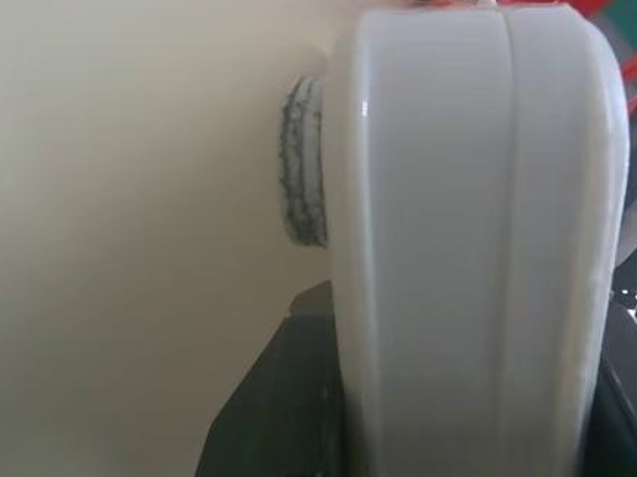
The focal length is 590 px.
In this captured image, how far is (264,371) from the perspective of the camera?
2.58 inches

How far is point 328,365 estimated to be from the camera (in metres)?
0.07

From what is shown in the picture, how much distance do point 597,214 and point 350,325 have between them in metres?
0.03

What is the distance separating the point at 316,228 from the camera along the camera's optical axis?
0.07 meters

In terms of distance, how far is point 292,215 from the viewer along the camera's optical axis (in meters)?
0.07

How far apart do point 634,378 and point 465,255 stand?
0.02 metres

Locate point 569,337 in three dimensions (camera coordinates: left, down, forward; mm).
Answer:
(-25, 10, 56)

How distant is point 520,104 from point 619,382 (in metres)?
0.03

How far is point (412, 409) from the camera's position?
6.0 cm

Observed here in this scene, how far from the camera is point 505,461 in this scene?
60 millimetres

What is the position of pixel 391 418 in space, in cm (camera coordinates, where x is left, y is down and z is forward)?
(-0.8, 1.9, 6.1)

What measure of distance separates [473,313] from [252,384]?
2.5cm

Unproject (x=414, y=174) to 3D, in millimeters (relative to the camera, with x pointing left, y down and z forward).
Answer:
(-10, -6, 58)

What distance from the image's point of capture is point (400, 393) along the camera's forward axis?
0.196 ft

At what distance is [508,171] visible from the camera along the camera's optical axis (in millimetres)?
57

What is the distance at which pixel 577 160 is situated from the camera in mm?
56

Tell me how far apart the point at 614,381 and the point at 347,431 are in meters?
0.03

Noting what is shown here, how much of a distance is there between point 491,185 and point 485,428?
25 mm
